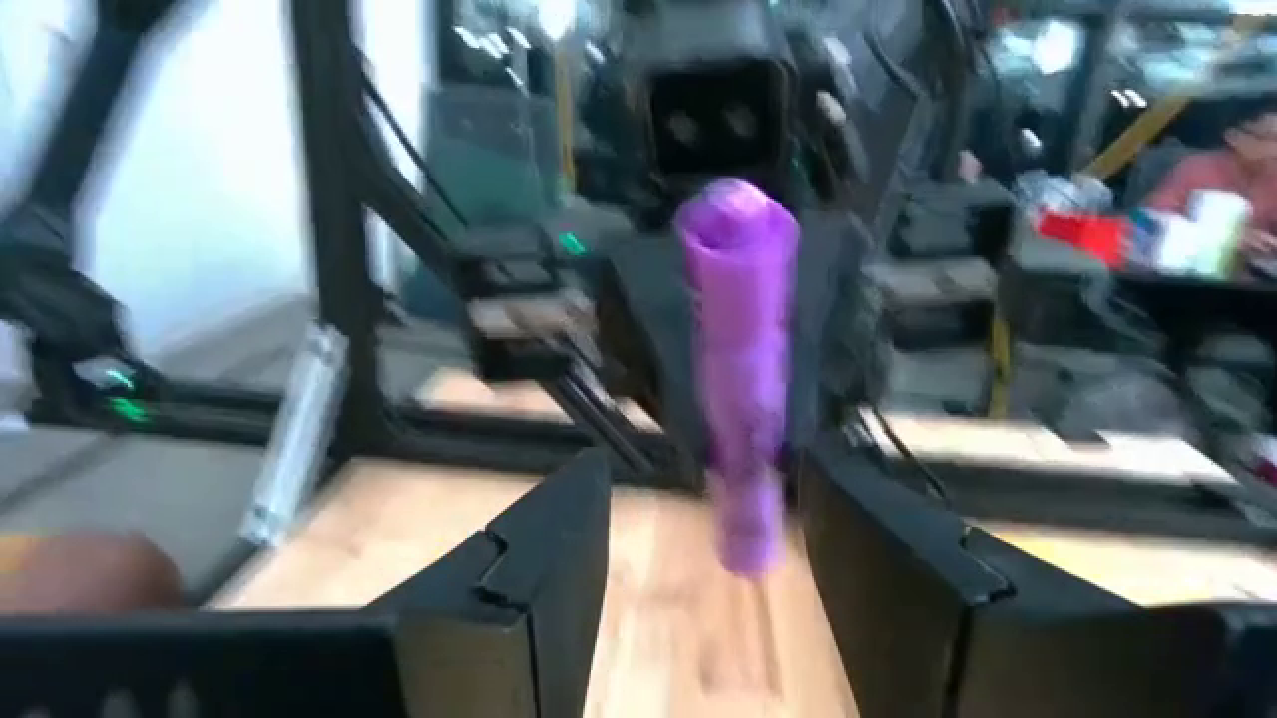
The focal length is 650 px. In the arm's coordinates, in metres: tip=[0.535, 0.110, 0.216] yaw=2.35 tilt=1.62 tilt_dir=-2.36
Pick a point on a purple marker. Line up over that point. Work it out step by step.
Purple marker: pixel (739, 369)
Spot straight below the gripper: below the picture
Offset right in the picture ≈ 0.006 m
Offset up in the picture ≈ 0.025 m
Picture right, in the arm's axes = (cos(yaw), sin(yaw)) = (cos(2.35), sin(2.35)) = (-0.703, 0.711)
Picture up, in the arm's axes = (-sin(yaw), cos(yaw)) = (-0.711, -0.703)
Move = offset right × picture right + offset up × picture up = 0.006 × (-0.703, 0.711) + 0.025 × (-0.711, -0.703) = (-0.022, -0.013) m
New position = tip + move = (0.535, 0.110) + (-0.022, -0.013) = (0.513, 0.097) m
Length of the move = √((-0.022)² + (-0.013)²) = 0.026 m
Lined up to begin with (within 0.02 m)? 0.026 ≥ 0.02, so no
